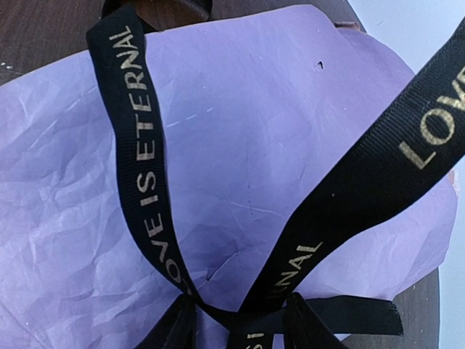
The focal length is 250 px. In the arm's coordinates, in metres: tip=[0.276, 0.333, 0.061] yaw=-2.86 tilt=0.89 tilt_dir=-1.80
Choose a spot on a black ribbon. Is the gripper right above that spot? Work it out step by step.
Black ribbon: at (409, 149)
Spot straight below the gripper: (225, 300)
Gap right in the image ≈ 0.010 m
Gap up in the image ≈ 0.044 m
Image right, in the arm's axes = (cos(yaw), sin(yaw)) = (cos(-2.86), sin(-2.86)) = (-0.961, -0.278)
Image up, in the arm's axes = (-sin(yaw), cos(yaw)) = (0.278, -0.961)
Move = gap right × image right + gap up × image up = 0.010 × (-0.961, -0.278) + 0.044 × (0.278, -0.961) = (0.003, -0.045) m
Goal = tip + move = (0.276, 0.333) + (0.003, -0.045) = (0.279, 0.288) m
Distance to move = √(0.003² + (-0.045)²) = 0.045 m
Lined up (within 0.02 m)? 0.045 ≥ 0.02, so no
